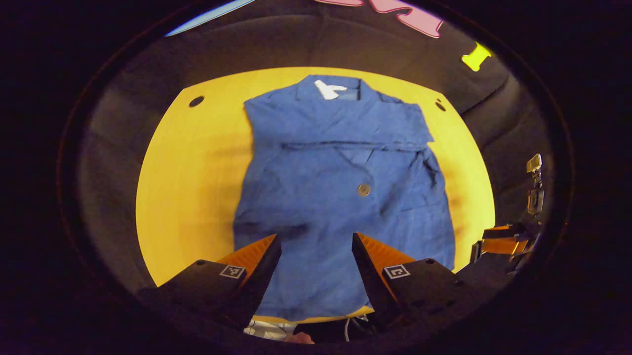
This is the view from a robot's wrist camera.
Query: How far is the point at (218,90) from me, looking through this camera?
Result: That's 31.8 cm.
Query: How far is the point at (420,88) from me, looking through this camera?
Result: That's 41.1 cm.
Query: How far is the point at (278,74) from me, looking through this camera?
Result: That's 34.0 cm.
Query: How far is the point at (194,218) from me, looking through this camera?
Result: That's 22.7 cm.
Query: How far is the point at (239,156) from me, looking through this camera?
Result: That's 27.3 cm.
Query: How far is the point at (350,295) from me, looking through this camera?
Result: That's 20.8 cm.
